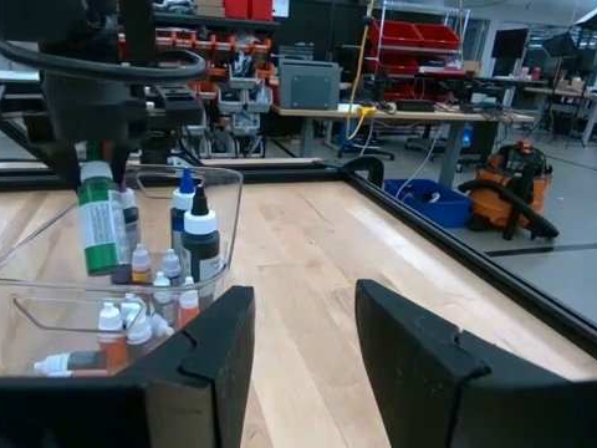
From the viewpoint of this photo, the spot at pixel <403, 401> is 80 mm away.
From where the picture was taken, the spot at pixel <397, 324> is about 81 mm away.
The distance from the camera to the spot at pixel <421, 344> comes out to 72 mm.
